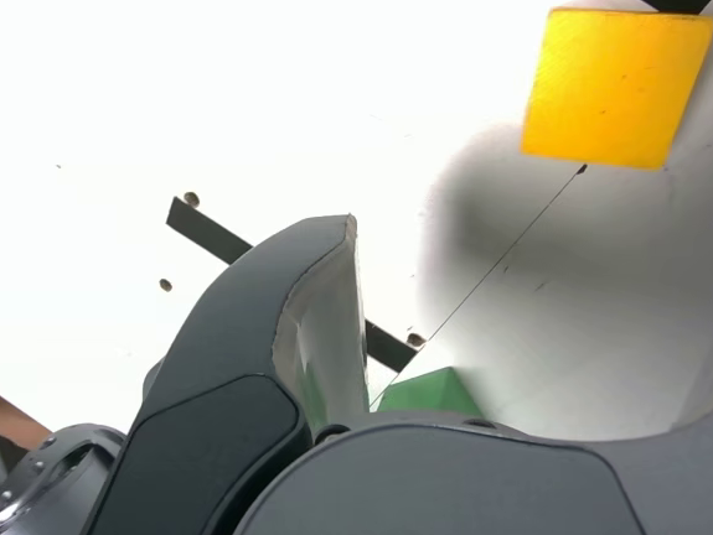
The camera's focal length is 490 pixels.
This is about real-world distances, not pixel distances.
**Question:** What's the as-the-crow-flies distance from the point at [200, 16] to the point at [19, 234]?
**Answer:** They're about 20.4cm apart.

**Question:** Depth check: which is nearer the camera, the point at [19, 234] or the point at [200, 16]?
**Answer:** The point at [200, 16], by the look of it.

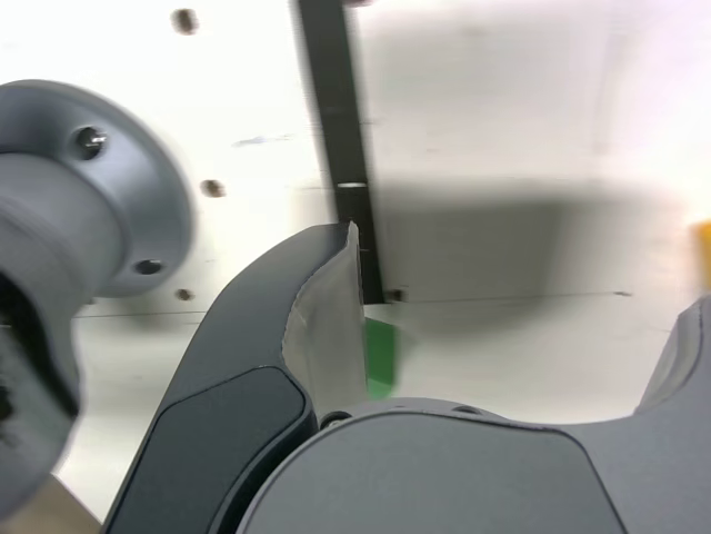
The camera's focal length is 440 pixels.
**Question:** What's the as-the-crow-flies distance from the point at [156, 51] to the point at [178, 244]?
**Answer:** They're about 8.1cm apart.

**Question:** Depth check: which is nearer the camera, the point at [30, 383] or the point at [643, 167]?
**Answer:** The point at [30, 383], by the look of it.

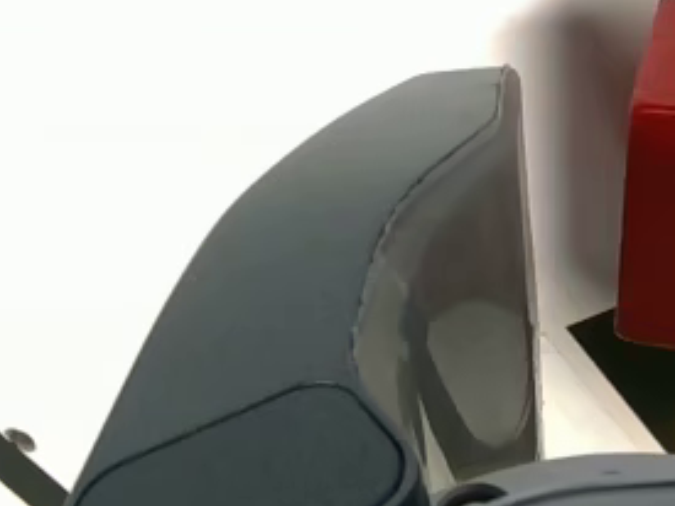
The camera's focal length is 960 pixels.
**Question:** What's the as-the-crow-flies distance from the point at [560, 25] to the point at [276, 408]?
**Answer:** They're about 10.2cm apart.

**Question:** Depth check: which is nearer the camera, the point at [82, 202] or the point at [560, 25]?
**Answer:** The point at [560, 25], by the look of it.

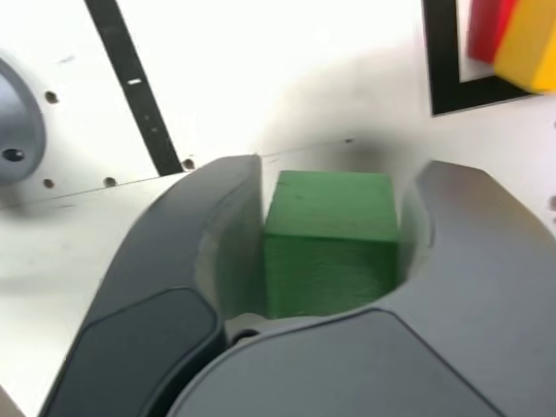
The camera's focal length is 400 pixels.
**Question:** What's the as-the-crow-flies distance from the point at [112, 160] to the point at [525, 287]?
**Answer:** They're about 27.6cm apart.

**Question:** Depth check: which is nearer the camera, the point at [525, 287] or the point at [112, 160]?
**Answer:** The point at [525, 287], by the look of it.

